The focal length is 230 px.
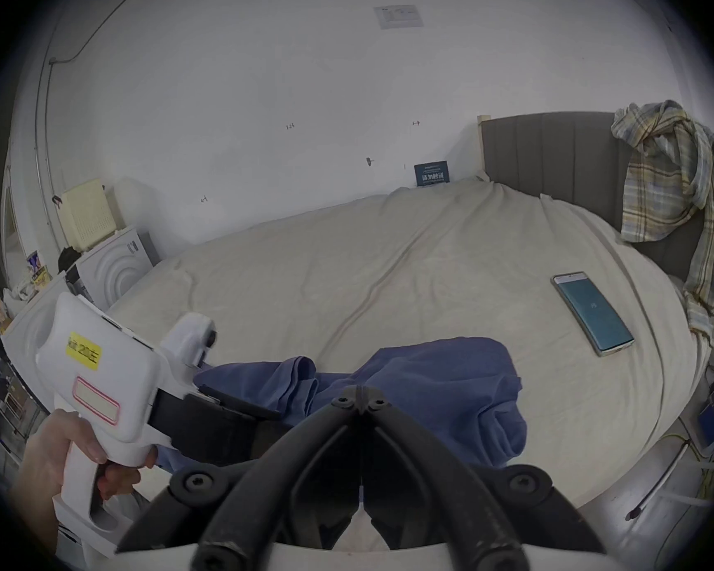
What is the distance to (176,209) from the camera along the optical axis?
1.181 meters

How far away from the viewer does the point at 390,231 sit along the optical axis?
59.8cm

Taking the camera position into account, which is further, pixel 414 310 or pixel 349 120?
pixel 349 120

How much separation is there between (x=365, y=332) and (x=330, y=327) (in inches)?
2.25

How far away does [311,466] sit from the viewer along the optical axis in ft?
0.180

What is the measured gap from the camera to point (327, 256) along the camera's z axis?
56.6cm

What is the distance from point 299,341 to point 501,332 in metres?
0.283

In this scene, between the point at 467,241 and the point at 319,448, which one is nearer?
the point at 319,448

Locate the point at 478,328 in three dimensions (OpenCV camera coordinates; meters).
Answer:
(0.157, 0.056, 0.275)

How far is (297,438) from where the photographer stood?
6.4cm

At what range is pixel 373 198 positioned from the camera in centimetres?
103.2

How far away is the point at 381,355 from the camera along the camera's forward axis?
258 millimetres

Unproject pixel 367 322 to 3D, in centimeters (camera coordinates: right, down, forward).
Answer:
(1.5, 5.4, 33.9)

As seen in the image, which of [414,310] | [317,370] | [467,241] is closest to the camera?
[317,370]

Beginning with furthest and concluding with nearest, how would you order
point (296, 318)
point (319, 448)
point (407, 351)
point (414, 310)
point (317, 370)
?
point (296, 318), point (414, 310), point (317, 370), point (407, 351), point (319, 448)

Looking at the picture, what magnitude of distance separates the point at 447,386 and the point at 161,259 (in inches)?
78.05

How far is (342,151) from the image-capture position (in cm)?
104.6

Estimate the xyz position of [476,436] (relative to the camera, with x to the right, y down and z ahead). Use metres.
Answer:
(0.086, 0.109, 0.132)

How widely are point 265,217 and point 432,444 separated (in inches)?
53.24

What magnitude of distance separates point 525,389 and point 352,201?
1063 mm

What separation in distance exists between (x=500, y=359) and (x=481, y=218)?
1.485 feet

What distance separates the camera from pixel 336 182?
1.127m

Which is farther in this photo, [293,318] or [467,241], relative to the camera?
[467,241]
